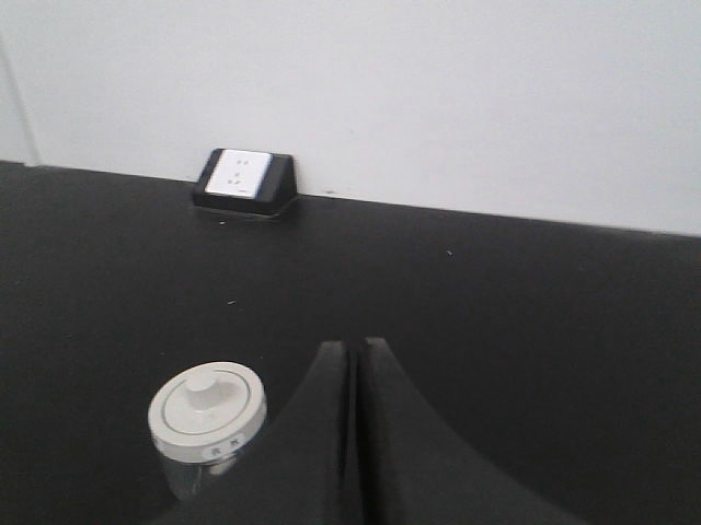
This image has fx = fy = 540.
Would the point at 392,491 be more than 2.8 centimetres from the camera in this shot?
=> yes
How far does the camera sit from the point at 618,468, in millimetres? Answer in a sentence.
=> The point at 618,468 sits 415 millimetres from the camera.
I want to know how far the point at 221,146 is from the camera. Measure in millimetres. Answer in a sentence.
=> Along the camera's viewing axis, the point at 221,146 is 910 millimetres out.
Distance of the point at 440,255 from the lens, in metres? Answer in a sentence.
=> The estimated depth of the point at 440,255 from the camera is 0.70 metres.
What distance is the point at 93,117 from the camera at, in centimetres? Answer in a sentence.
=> The z-distance from the camera to the point at 93,117 is 98 centimetres.
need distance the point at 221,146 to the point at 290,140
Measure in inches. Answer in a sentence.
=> Taking depth into account, the point at 221,146 and the point at 290,140 are 5 inches apart.
